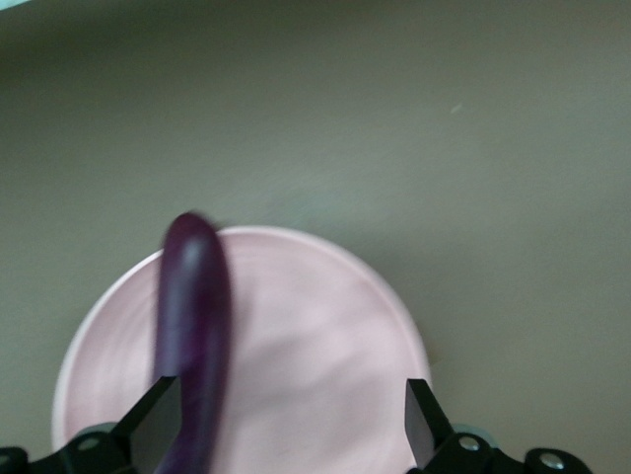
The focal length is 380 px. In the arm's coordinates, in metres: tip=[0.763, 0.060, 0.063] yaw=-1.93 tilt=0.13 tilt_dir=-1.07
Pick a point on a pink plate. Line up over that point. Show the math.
Pink plate: at (327, 345)
Spot straight below the gripper: (292, 345)
Gap right in the image ≈ 0.021 m
Gap up in the image ≈ 0.000 m
Image right, in the arm's axes = (cos(yaw), sin(yaw)) = (cos(-1.93), sin(-1.93)) = (-0.352, -0.936)
Image up, in the arm's axes = (-sin(yaw), cos(yaw)) = (0.936, -0.352)
Move = gap right × image right + gap up × image up = 0.021 × (-0.352, -0.936) + 0.000 × (0.936, -0.352) = (-0.007, -0.020) m
Goal = tip + move = (0.763, 0.060) + (-0.007, -0.020) = (0.756, 0.040) m
Length of the move = √((-0.007)² + (-0.020)²) = 0.021 m
Lined up to begin with (within 0.02 m)? 0.021 ≥ 0.02, so no
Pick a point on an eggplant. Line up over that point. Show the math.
Eggplant: at (193, 325)
Spot straight below the gripper: (292, 345)
Gap right in the image ≈ -0.046 m
Gap up in the image ≈ 0.024 m
Image right, in the arm's axes = (cos(yaw), sin(yaw)) = (cos(-1.93), sin(-1.93)) = (-0.352, -0.936)
Image up, in the arm's axes = (-sin(yaw), cos(yaw)) = (0.936, -0.352)
Move = gap right × image right + gap up × image up = -0.046 × (-0.352, -0.936) + 0.024 × (0.936, -0.352) = (0.039, 0.035) m
Goal = tip + move = (0.763, 0.060) + (0.039, 0.035) = (0.802, 0.095) m
Length of the move = √(0.039² + 0.035²) = 0.052 m
Lined up to begin with (within 0.02 m)? 0.052 ≥ 0.02, so no
